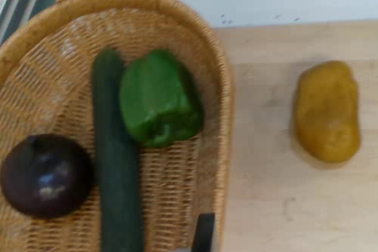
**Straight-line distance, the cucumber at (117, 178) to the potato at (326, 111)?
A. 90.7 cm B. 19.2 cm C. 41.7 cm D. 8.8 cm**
B

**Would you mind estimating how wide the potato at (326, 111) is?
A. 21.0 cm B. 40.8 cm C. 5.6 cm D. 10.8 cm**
C

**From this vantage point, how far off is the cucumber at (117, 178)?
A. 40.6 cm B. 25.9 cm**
A

